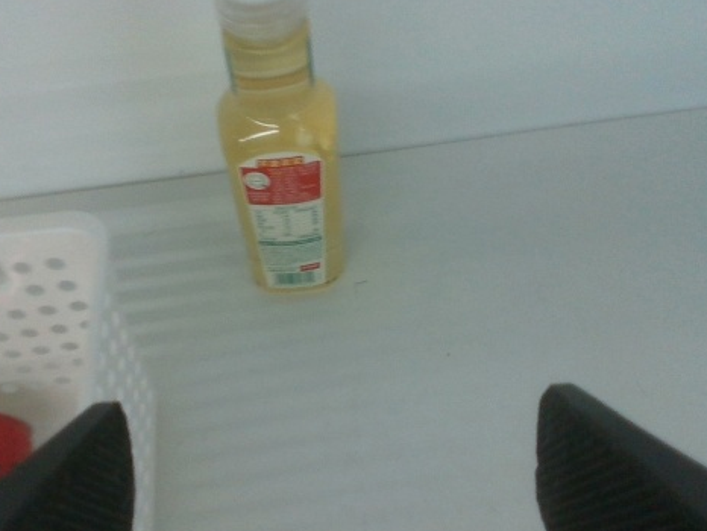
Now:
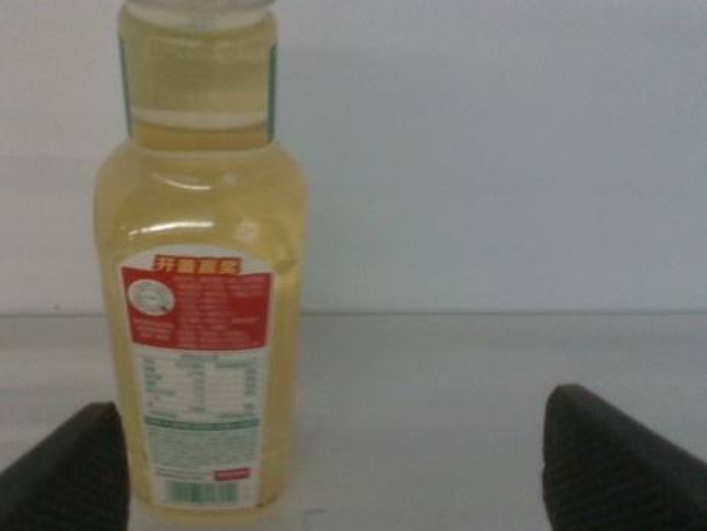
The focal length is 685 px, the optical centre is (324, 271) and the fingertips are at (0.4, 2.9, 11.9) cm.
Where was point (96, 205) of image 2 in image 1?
[220, 130]
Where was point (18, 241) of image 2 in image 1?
[149, 132]
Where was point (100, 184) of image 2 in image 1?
[220, 116]
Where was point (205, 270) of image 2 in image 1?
[284, 164]
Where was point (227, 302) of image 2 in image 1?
[297, 178]
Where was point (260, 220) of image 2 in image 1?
[310, 129]
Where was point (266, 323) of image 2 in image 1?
[320, 186]
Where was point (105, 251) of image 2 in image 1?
[229, 159]
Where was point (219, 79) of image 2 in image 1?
[279, 55]
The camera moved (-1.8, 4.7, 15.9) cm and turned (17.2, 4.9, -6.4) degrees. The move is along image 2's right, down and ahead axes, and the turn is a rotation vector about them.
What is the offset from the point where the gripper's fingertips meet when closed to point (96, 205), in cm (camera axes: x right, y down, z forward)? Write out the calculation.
In image 1: (220, 130)
Lens distortion: small
With the camera's turn undone = (220, 130) rotated by (-17.2, -4.9, 6.4) degrees = (166, 323)
Shift in y = 323 - 205 = 118 px
Pixels from centre = 323 - 271 = 52 px
Depth = (focal length · move down - pixels from centre · move ahead) / shift = (685 · 4.7 - 52 · 15.9) / 118 = (3219.5 - 826.8) / 118 = 2392.7 / 118 = 20.3 cm
Right of the camera = (x - centre x) · depth / focal length = (96 - 324) · 20.3 / 685 = -6.8 cm
Down from the camera = (y - centre y) · depth / focal length = (205 - 271) · 20.3 / 685 = -2.0 cm
Offset = (right, down, depth) - fingertips = (-6.8, -2.0, 20.3) - (0.4, 2.9, 11.9) = (-7.2, -4.9, 8.4) cm
Would the fingertips close on that exact spot? no
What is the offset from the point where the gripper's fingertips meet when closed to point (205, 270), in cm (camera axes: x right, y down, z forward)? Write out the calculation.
In image 1: (284, 164)
Lens distortion: small
With the camera's turn undone = (284, 164) rotated by (-17.2, -4.9, 6.4) degrees = (225, 364)
Shift in y = 364 - 270 = 94 px
Pixels from centre = 364 - 271 = 93 px
Depth = (focal length · move down - pixels from centre · move ahead) / shift = (685 · 4.7 - 93 · 15.9) / 94 = (3219.5 - 1478.7) / 94 = 1740.8 / 94 = 18.5 cm
Right of the camera = (x - centre x) · depth / focal length = (205 - 324) · 18.5 / 685 = -3.2 cm
Down from the camera = (y - centre y) · depth / focal length = (270 - 271) · 18.5 / 685 = 0.0 cm
Offset = (right, down, depth) - fingertips = (-3.2, 0.0, 18.5) - (0.4, 2.9, 11.9) = (-3.6, -2.9, 6.6) cm
Would the fingertips close on that exact spot? no
